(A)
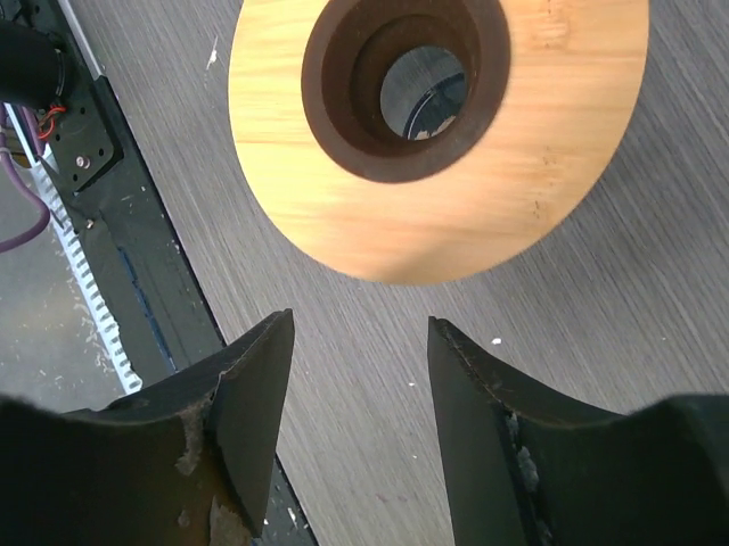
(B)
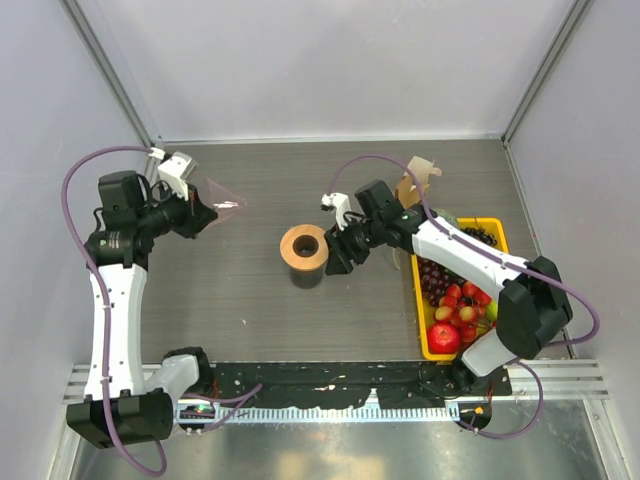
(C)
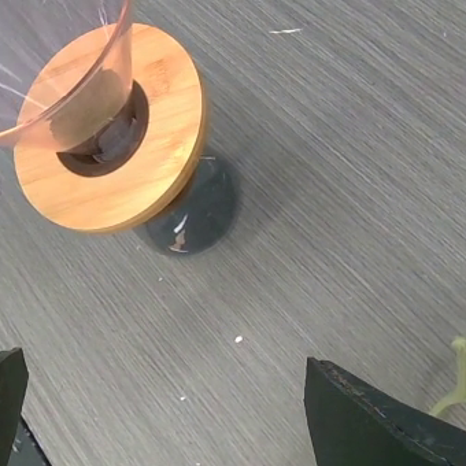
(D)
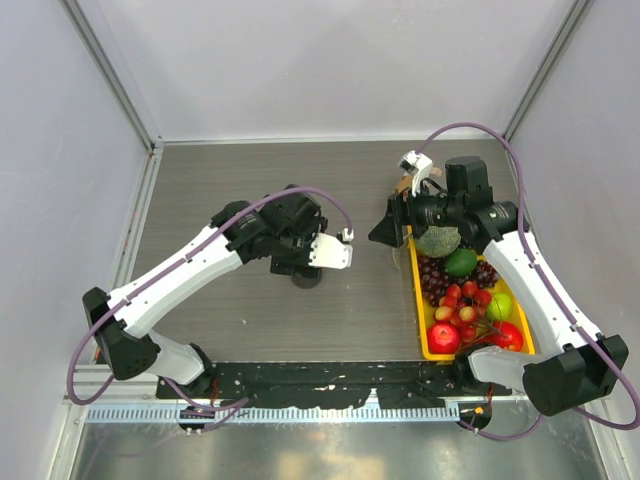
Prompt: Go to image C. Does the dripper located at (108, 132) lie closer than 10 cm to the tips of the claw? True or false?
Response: False

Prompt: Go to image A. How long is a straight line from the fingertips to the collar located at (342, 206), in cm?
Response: 4.1 cm

